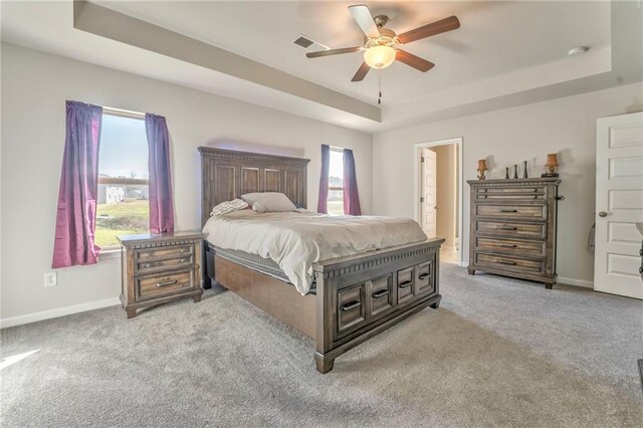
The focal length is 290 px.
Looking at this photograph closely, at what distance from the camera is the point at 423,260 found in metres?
2.83

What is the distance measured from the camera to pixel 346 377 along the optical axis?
1.86 m

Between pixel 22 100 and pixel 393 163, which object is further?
pixel 393 163

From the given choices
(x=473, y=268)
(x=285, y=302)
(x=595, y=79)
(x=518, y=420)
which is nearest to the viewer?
(x=518, y=420)

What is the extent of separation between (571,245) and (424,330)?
288 centimetres

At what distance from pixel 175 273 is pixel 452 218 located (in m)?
5.89

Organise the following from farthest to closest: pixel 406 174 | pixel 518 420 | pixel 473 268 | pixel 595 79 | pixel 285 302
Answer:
pixel 406 174
pixel 473 268
pixel 595 79
pixel 285 302
pixel 518 420

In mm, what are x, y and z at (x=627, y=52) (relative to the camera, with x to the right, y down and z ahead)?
(2892, -1524, 2785)

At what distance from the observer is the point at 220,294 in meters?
3.44

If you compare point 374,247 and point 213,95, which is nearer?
point 374,247

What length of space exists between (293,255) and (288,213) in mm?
1759

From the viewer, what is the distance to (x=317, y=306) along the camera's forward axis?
197 cm

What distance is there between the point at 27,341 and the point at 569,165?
6.04 metres

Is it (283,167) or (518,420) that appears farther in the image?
(283,167)

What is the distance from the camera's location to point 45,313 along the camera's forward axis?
2.77 meters

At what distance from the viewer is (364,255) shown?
219 cm

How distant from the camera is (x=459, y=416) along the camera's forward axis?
1.52 m

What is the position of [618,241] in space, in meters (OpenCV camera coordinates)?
(3.40, 0.32, 3.38)

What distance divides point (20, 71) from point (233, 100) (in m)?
2.07

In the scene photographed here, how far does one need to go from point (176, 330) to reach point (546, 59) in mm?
4809

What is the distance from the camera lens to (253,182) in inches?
163

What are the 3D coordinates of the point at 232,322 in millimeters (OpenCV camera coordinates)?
(-812, 987, 2691)

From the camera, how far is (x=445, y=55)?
10.9 feet
